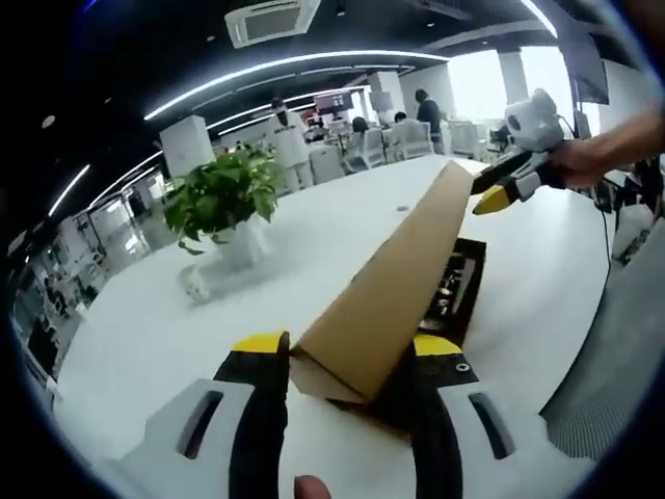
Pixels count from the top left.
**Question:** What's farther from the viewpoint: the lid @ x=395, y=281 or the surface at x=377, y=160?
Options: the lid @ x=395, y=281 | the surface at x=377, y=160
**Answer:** the surface at x=377, y=160

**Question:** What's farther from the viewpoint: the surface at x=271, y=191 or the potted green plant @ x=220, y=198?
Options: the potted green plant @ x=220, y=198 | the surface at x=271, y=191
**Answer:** the surface at x=271, y=191

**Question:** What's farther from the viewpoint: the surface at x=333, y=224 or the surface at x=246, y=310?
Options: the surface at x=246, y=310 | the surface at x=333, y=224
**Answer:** the surface at x=333, y=224

